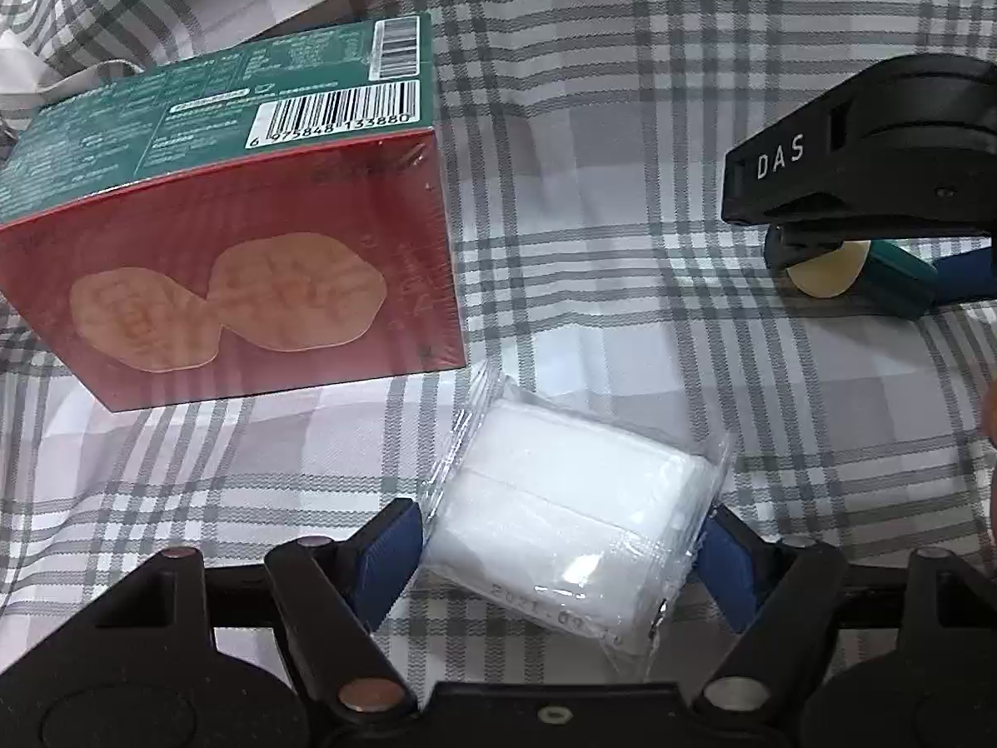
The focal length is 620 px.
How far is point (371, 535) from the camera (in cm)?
11.9
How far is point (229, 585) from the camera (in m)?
0.087
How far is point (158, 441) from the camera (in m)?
0.176
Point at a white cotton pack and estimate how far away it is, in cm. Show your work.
Location: (569, 516)
Edges: (456, 468), (693, 557)
Span in the image = √((693 - 456)² + (557 - 468)²) = 253 px
Physical span ≈ 6.1 cm
Distance = focal length · physical span / span in the image = 620 · 6.1 / 253 = 14.9 cm
